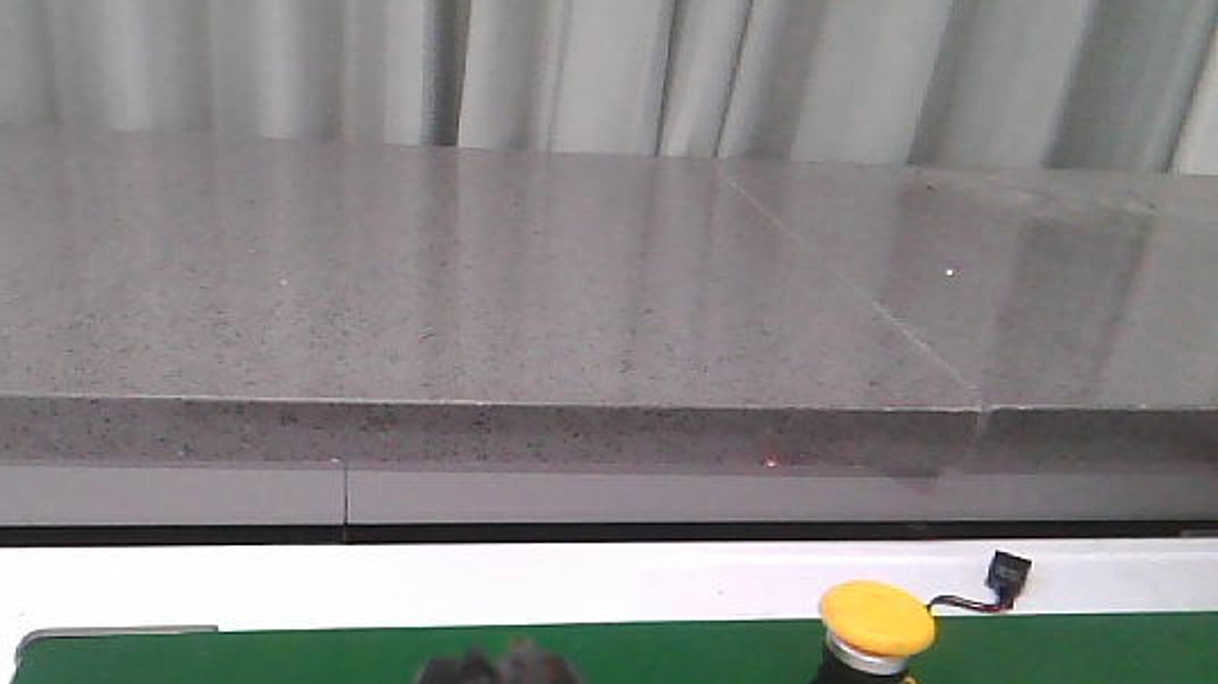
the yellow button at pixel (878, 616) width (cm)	3.7
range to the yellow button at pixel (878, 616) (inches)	15.2
